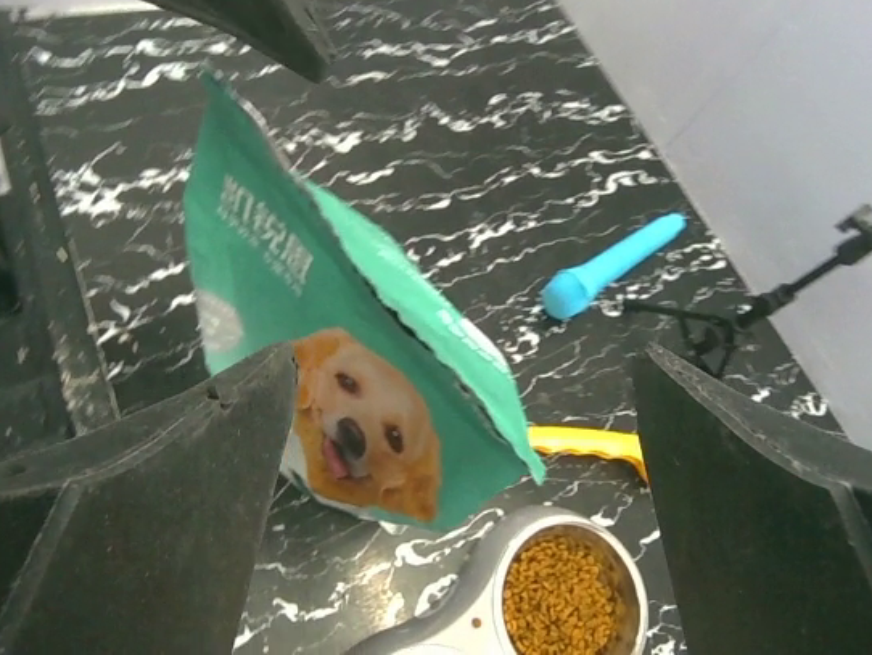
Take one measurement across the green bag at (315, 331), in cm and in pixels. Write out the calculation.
Physical size ≈ 21.2 cm
Endpoints: (185, 195), (480, 505)
Apparent size = sqrt((480 - 185)^2 + (505 - 195)^2) = 428 px
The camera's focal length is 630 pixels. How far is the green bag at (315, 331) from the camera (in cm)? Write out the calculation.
Distance = focal length * physical size / apparent size = 630 * 21.2 / 428 = 31.2 cm
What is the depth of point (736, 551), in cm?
9.3
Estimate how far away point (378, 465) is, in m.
0.32
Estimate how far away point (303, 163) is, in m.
0.69
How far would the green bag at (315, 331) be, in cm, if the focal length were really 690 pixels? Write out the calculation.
Distance = focal length * physical size / apparent size = 690 * 21.2 / 428 = 34.2 cm
